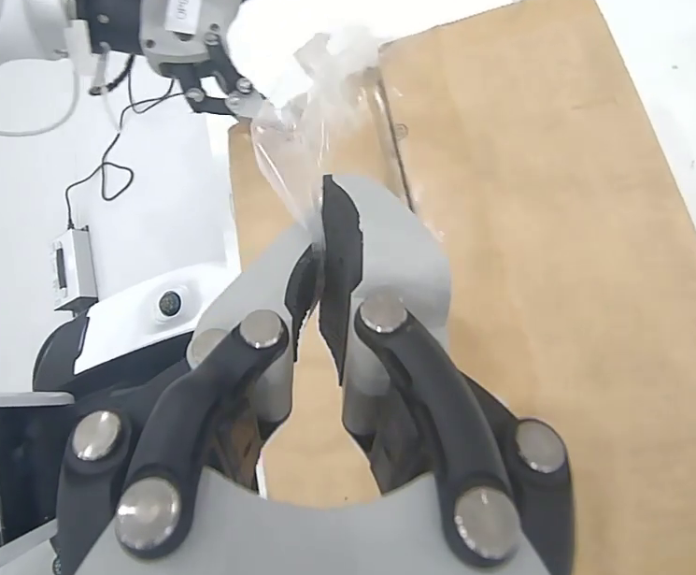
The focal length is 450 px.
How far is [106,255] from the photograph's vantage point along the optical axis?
140.7 centimetres

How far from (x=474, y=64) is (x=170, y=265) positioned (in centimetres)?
122.3

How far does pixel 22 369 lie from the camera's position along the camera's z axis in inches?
60.27

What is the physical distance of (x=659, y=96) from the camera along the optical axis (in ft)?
1.11

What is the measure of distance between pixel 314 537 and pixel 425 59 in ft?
0.83

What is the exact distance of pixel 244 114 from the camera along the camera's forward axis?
0.26 metres

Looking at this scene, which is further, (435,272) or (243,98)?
(243,98)

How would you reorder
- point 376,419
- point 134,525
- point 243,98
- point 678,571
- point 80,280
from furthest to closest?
point 80,280
point 243,98
point 678,571
point 376,419
point 134,525

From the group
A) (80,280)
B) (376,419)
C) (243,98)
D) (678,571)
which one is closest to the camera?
(376,419)

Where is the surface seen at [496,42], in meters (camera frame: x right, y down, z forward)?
(0.082, -0.135, 0.231)

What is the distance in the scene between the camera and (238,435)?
0.275 feet

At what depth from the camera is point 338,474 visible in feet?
0.87

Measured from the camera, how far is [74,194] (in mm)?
1490

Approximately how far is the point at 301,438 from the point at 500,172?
18.7 cm

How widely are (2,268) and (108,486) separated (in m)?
2.01

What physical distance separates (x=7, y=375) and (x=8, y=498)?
3.335 feet

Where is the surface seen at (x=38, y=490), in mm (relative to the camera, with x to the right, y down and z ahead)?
(-532, 350, 786)

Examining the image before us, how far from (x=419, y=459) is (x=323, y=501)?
21.3cm

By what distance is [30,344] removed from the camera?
1522 mm

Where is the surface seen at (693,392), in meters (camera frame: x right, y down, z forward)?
(0.146, 0.045, 0.197)

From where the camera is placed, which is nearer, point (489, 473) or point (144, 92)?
point (489, 473)

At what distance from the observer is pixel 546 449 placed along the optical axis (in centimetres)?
7.5

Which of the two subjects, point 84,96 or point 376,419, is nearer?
point 376,419
